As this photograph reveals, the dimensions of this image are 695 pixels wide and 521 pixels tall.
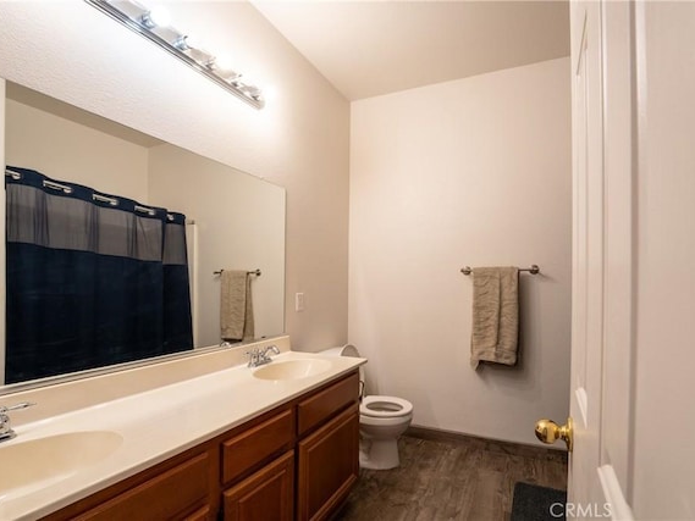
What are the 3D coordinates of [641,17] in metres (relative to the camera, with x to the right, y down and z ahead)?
(0.26, -0.21, 0.33)

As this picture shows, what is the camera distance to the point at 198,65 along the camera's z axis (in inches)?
67.7

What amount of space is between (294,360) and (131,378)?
834mm

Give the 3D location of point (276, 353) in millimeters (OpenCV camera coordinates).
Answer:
(-406, 533, 2176)

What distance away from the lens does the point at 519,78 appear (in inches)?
104

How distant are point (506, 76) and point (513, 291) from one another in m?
1.54

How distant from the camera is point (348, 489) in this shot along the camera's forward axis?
75.7 inches

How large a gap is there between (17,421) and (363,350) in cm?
229

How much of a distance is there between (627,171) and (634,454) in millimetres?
276

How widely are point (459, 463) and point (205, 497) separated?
194 centimetres

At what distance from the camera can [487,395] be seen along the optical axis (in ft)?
8.85

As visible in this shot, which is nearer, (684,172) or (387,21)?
(684,172)

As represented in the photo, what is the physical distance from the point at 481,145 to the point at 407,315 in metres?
1.40

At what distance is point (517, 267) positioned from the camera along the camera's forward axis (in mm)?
2602

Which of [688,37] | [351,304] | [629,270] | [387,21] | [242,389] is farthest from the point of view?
[351,304]

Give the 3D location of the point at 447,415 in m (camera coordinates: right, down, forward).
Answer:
(0.76, 1.17, 2.82)

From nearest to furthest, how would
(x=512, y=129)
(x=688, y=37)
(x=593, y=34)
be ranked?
(x=688, y=37) < (x=593, y=34) < (x=512, y=129)

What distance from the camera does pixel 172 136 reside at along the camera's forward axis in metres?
1.66

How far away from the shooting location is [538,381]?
2.55 metres

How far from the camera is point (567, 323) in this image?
2.48 meters

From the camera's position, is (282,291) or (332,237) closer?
(282,291)

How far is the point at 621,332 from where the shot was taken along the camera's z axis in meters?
0.39

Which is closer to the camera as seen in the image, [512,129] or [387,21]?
[387,21]
